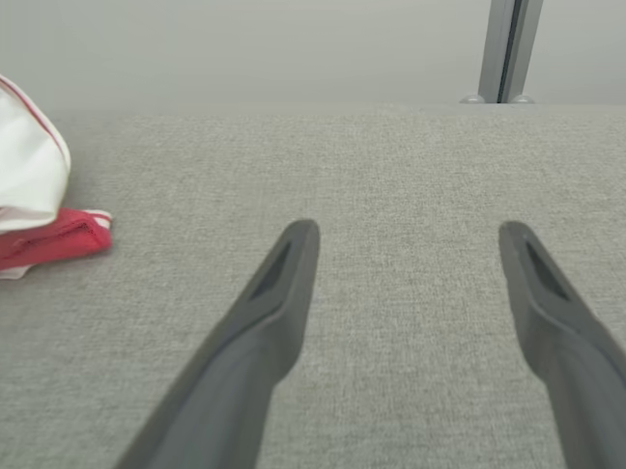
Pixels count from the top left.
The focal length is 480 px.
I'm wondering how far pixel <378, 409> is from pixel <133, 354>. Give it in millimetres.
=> 89 mm
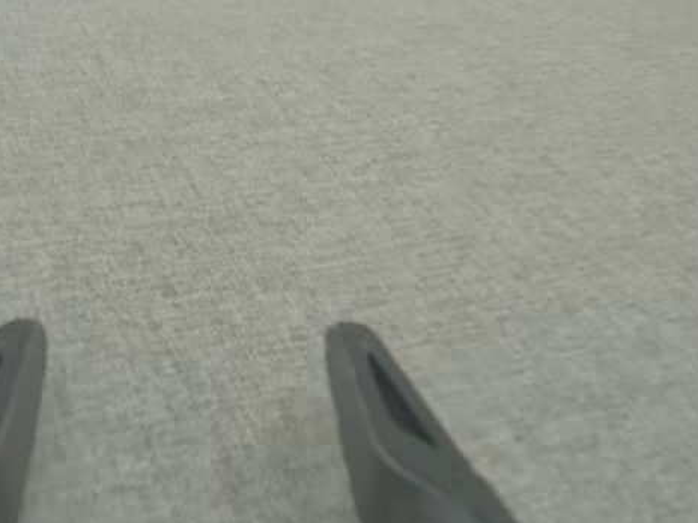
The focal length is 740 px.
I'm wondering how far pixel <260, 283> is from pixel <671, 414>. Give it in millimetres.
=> 72 mm
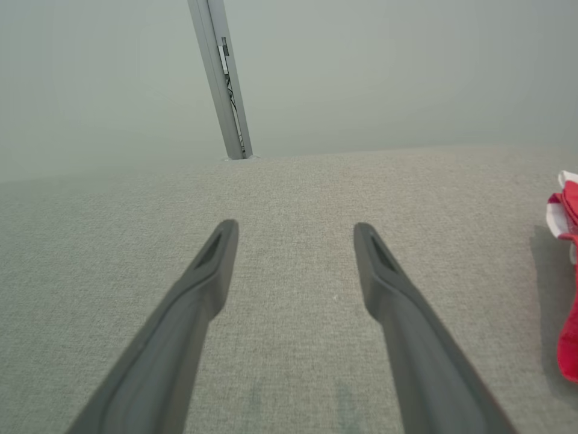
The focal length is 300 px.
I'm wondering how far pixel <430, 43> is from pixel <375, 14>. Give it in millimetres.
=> 120 mm
